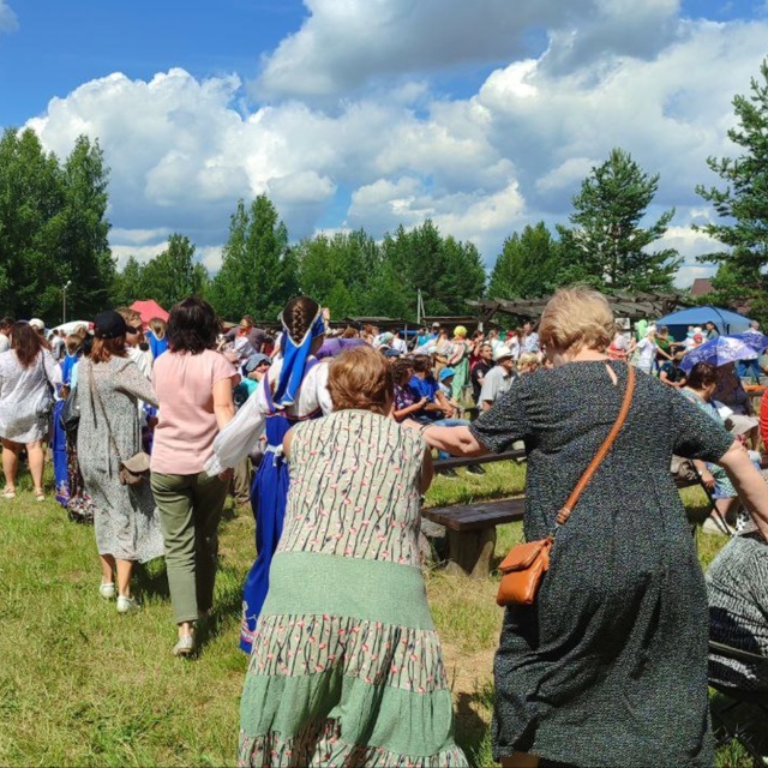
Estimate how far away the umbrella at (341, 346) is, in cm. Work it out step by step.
Edge pixels: (315, 355), (364, 340)
Physical span: about 32.8 cm
Span in pixels = sqrt((364 - 315)^2 + (355 - 340)^2) = 51 px
Focal length: about 810 px
Distance = focal length * physical span / span in pixels = 810 * 32.8 / 51 = 520.9 cm
